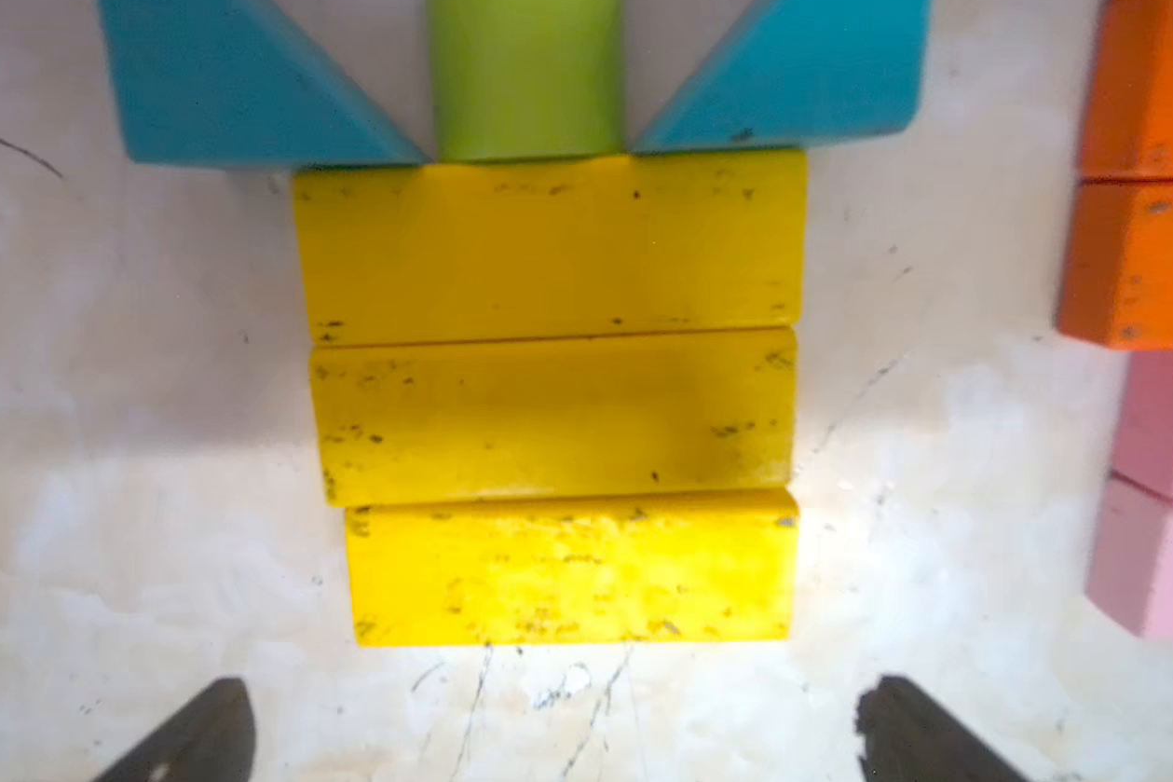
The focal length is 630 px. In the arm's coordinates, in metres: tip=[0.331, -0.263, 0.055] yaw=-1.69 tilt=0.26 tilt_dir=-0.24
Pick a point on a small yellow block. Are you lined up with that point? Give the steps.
Small yellow block: pixel (654, 566)
Spot straight below the gripper: (550, 589)
Gap right in the picture ≈ 0.020 m
Gap up in the picture ≈ 0.005 m
Picture right, in the arm's axes = (cos(yaw), sin(yaw)) = (cos(-1.69), sin(-1.69)) = (-0.119, -0.993)
Picture up, in the arm's axes = (-sin(yaw), cos(yaw)) = (0.993, -0.119)
Move = gap right × picture right + gap up × picture up = 0.020 × (-0.119, -0.993) + 0.005 × (0.993, -0.119) = (0.003, -0.020) m
Target = tip + move = (0.331, -0.263) + (0.003, -0.020) = (0.334, -0.283) m
Length of the move = √(0.003² + (-0.020)²) = 0.02022 m
Lined up (within 0.02 m)? 0.02022 ≥ 0.02, so no
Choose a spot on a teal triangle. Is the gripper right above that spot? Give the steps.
Teal triangle: pixel (232, 92)
Spot straight below the gripper: (550, 589)
Gap right in the picture ≈ -0.047 m
Gap up in the picture ≈ 0.086 m
Picture right, in the arm's axes = (cos(yaw), sin(yaw)) = (cos(-1.69), sin(-1.69)) = (-0.119, -0.993)
Picture up, in the arm's axes = (-sin(yaw), cos(yaw)) = (0.993, -0.119)
Move = gap right × picture right + gap up × picture up = -0.047 × (-0.119, -0.993) + 0.086 × (0.993, -0.119) = (0.091, 0.036) m
Target = tip + move = (0.331, -0.263) + (0.091, 0.036) = (0.422, -0.227) m
Length of the move = √(0.091² + 0.036²) = 0.098 m
Lined up (within 0.02 m)? 0.098 ≥ 0.02, so no
